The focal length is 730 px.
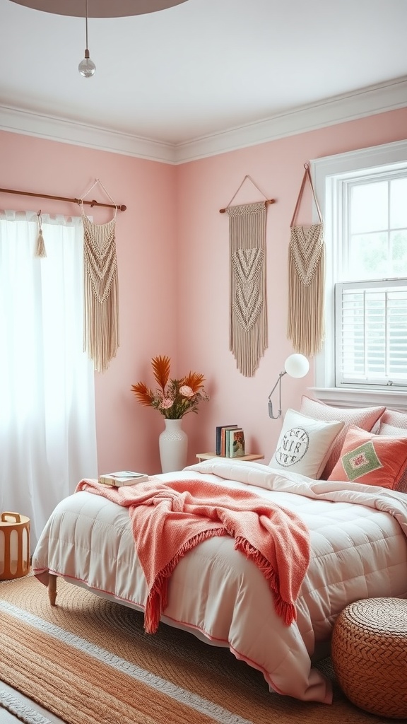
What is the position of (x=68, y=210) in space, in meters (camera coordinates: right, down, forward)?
(-0.91, -1.03, 4.95)

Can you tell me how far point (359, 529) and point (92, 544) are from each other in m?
1.22

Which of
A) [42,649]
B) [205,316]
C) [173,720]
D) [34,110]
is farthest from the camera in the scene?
[205,316]

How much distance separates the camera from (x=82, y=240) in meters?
4.98

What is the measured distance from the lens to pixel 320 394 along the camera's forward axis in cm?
464

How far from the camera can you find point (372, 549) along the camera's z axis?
120 inches

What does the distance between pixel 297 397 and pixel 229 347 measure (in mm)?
732

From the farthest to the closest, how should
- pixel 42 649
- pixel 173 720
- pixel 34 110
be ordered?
pixel 34 110
pixel 42 649
pixel 173 720

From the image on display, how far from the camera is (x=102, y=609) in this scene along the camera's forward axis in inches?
143

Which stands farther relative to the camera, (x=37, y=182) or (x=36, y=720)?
(x=37, y=182)

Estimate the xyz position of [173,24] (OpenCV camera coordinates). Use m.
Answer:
(-0.14, -1.57, 3.40)

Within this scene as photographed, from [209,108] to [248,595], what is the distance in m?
3.22

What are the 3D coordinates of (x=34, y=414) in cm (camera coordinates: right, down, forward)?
(-109, 34, 472)

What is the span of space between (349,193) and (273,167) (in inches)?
23.6

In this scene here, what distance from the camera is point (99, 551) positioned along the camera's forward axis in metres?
3.34

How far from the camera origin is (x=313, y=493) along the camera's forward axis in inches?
141

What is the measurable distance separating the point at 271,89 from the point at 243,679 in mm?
3230

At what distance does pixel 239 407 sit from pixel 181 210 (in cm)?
162

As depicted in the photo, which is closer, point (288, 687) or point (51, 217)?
point (288, 687)

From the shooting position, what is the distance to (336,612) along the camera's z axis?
282 centimetres

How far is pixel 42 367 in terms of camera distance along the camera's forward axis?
474cm

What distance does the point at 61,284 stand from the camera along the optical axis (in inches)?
190

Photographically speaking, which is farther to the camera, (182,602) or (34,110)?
(34,110)
